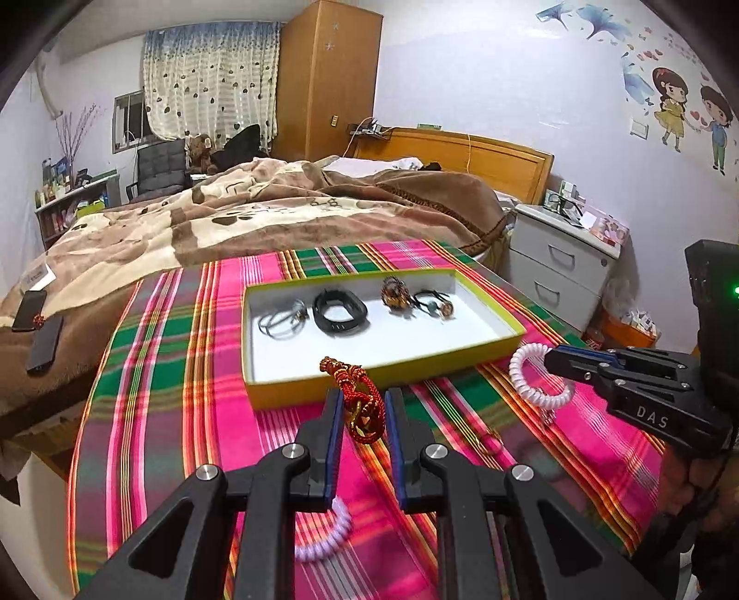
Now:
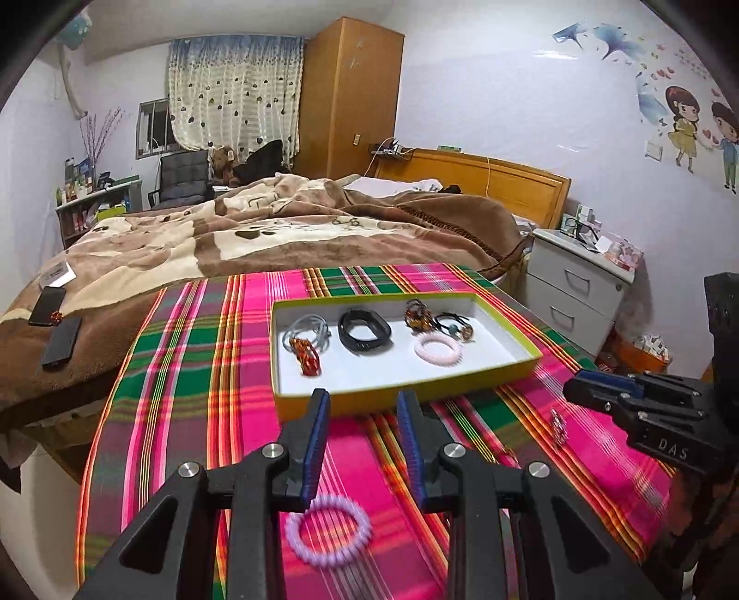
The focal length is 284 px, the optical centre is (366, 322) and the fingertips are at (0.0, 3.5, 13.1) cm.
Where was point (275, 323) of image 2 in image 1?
[249, 308]
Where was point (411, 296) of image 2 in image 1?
[388, 273]
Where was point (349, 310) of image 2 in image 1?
[324, 291]
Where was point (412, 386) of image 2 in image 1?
[390, 366]
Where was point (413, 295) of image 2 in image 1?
[390, 273]
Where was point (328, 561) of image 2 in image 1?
[306, 554]
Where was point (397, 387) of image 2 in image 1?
[374, 369]
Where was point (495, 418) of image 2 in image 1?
[479, 399]
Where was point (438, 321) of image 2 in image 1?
[416, 298]
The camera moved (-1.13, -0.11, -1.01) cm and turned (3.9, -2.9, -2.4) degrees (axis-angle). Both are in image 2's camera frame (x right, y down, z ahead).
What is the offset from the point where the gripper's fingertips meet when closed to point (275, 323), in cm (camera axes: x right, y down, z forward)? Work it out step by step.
Same point in image 1: (249, 308)
Lens distortion: too large to triangulate
Depth: about 31.1 cm
Right of the camera: about -10.3 cm
Down from the camera: about 0.1 cm
Offset = (right, down, depth) - fingertips = (-10.3, 0.1, 31.1) - (0.0, 3.5, 13.1) = (-10.3, -3.4, 18.0) cm
Between the fingers? no
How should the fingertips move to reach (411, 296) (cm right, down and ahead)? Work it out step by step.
Same point in image 1: (388, 273)
Lens distortion: small
With the camera's turn undone = (388, 273) rotated by (-3.9, 2.9, 2.4) degrees = (404, 294)
Disparity in x = 404 - 411 = -7 px, too small to triangulate
Depth: about 36.9 cm
Right of the camera: about 6.0 cm
Down from the camera: about -3.5 cm
Offset = (right, down, depth) - fingertips = (6.0, -3.5, 36.9) - (0.0, 3.5, 13.1) = (6.0, -7.0, 23.8) cm
Between the fingers? no
